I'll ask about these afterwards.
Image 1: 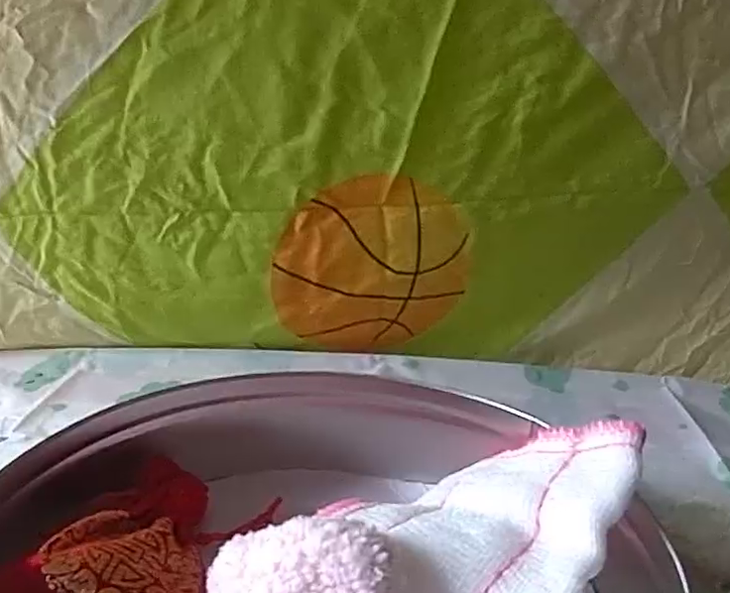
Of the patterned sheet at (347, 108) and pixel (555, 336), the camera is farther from pixel (555, 336).
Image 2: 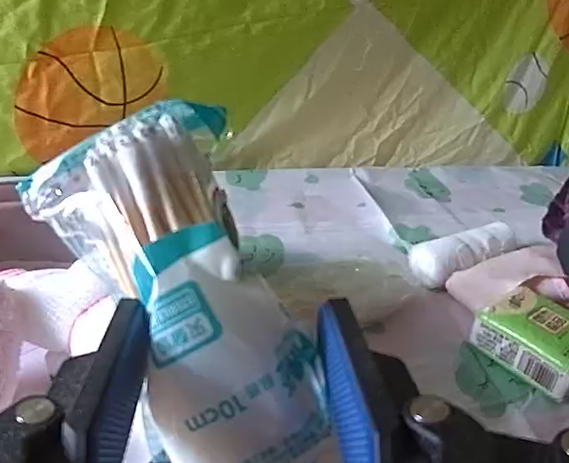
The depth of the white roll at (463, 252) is 32.9 cm.
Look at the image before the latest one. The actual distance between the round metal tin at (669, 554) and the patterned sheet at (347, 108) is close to 33.5 cm.
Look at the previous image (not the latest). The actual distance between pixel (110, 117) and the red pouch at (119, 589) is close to 33.8 cm.
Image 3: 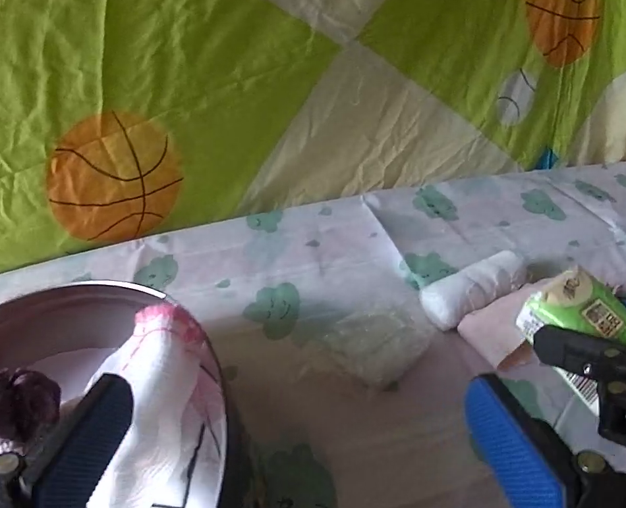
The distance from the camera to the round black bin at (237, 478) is 12.8 cm.
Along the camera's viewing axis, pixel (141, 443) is 13.0 cm out.
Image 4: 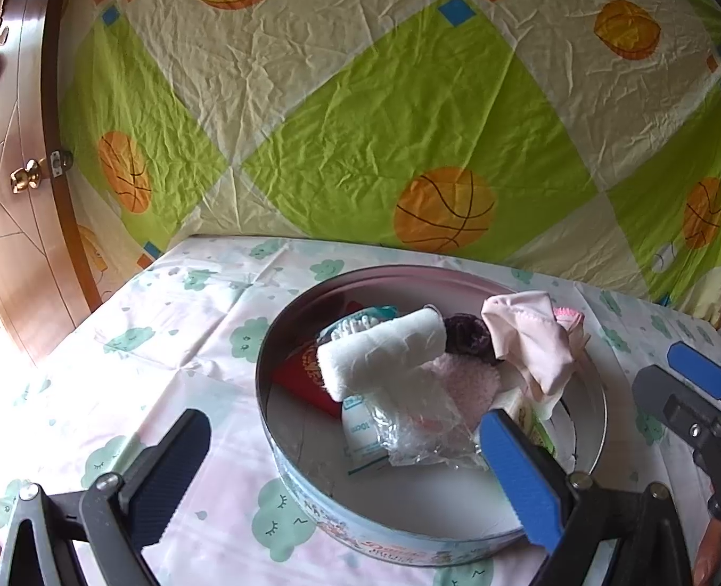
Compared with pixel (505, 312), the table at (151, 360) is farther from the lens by 8.4 cm.
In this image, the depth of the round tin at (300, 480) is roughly 13.9 cm.
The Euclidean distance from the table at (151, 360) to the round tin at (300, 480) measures 23.4 cm.
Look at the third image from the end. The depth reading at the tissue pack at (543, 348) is 23.6 cm.
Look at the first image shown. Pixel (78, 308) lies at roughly 46.4 cm from the camera.
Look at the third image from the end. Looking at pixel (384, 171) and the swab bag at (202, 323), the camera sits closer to the swab bag at (202, 323).
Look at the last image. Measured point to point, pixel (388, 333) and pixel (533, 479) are 12.6 cm apart.
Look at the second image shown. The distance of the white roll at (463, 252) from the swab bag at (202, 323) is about 26.1 cm.
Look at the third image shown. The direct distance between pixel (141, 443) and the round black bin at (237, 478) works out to 3.9 cm.
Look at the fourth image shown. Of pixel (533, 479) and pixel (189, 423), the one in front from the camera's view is pixel (533, 479).
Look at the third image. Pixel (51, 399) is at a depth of 14.3 cm.
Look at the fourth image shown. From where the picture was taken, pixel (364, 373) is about 17.2 cm away.
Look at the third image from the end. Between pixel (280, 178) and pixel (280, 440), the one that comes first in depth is pixel (280, 440).
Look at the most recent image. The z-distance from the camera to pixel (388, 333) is 18.7 cm.
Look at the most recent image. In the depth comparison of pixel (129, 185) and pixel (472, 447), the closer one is pixel (472, 447).
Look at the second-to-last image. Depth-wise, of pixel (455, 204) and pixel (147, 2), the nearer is pixel (147, 2).
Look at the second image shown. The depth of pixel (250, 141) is 50.2 cm.
